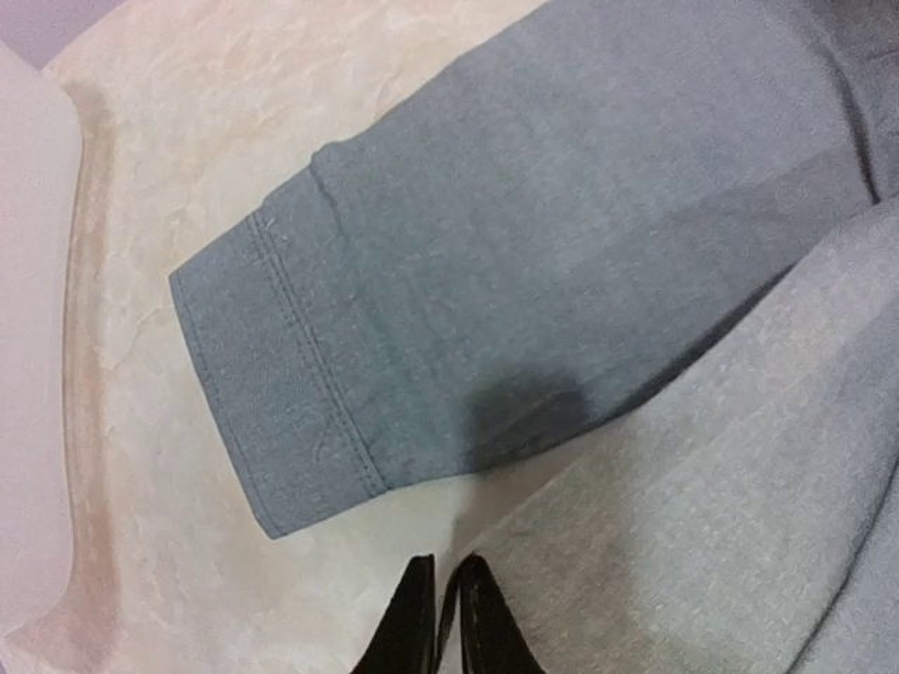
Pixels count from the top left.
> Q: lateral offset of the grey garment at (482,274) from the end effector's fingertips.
Right 1 cm
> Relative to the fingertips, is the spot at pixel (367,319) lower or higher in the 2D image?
Higher
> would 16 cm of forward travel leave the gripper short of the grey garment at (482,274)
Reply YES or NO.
NO
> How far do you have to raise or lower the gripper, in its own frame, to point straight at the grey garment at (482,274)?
Up 4 cm
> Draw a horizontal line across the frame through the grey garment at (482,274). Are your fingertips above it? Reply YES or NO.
NO
